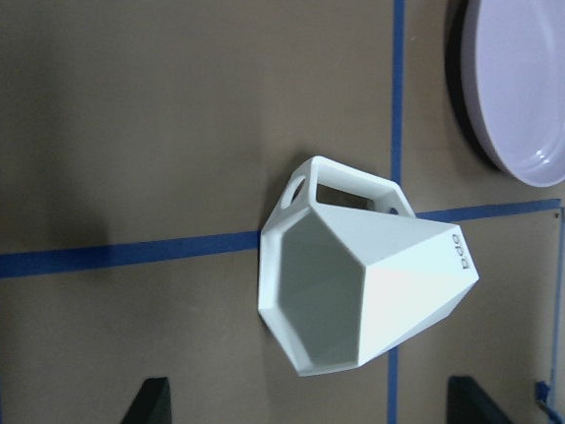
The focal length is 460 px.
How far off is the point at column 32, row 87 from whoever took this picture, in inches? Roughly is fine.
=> Estimated at 7 inches.
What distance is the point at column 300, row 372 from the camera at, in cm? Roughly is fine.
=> Approximately 23 centimeters.
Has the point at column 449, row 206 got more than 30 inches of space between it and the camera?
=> no
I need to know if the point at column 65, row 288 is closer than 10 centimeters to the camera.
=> no
